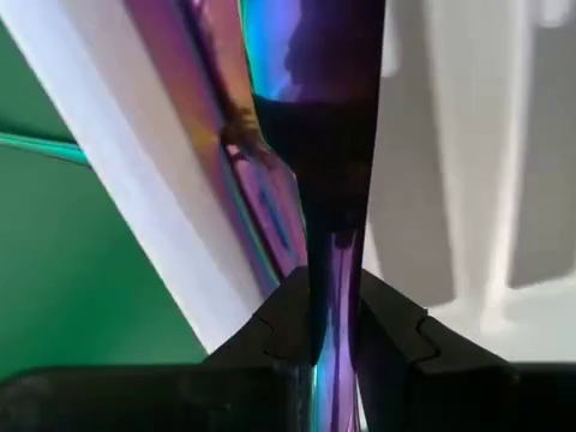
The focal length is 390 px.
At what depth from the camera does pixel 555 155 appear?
165 mm

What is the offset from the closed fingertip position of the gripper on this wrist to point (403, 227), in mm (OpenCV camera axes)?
(43, -15, 72)

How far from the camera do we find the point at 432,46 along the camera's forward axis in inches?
5.59

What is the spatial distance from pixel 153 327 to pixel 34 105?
13.0 cm

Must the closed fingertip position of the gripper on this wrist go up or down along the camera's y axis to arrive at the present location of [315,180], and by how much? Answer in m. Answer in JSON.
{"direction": "up", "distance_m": 0.027}

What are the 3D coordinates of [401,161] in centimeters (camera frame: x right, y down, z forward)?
(4.8, -2.3, 16.5)

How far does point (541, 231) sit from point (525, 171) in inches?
1.46

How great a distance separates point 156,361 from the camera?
0.24 metres

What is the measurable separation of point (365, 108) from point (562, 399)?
0.05 m

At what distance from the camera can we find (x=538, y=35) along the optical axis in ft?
0.46

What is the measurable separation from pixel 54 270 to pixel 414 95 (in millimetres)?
194

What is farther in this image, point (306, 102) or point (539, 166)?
point (539, 166)

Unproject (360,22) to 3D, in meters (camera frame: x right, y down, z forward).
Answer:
(0.012, -0.032, 0.065)

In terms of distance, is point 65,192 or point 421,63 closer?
point 421,63

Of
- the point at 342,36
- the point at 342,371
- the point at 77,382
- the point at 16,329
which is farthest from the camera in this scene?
the point at 16,329

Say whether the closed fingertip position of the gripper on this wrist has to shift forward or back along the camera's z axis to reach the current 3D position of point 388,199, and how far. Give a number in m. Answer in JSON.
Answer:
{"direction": "forward", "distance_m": 0.065}

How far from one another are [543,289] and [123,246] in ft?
0.72

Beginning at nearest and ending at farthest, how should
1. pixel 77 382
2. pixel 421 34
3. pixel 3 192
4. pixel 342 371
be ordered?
pixel 77 382
pixel 342 371
pixel 421 34
pixel 3 192

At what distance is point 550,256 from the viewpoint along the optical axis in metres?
0.19

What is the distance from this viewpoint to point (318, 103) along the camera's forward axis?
2.77 inches

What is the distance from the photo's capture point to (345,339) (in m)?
0.09

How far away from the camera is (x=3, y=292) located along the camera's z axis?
0.686 feet

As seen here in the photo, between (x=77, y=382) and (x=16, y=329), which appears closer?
(x=77, y=382)

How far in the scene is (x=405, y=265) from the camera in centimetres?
19.1

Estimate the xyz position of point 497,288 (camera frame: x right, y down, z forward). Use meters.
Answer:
(0.110, 0.038, 0.202)

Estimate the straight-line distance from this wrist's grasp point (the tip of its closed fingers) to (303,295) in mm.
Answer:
27

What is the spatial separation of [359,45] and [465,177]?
124mm
